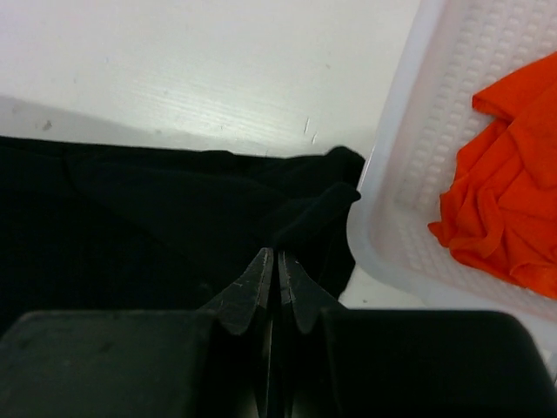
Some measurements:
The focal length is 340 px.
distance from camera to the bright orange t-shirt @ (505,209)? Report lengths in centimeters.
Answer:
About 26.9 centimeters.
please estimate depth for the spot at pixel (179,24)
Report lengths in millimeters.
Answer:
About 319 millimeters.
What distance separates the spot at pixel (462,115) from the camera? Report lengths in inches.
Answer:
About 11.5 inches.
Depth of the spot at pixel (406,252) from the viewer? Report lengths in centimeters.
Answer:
About 24.8 centimeters.
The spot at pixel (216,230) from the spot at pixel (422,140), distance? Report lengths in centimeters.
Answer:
About 20.2 centimeters.
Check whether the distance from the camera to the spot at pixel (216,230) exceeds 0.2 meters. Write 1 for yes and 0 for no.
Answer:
1
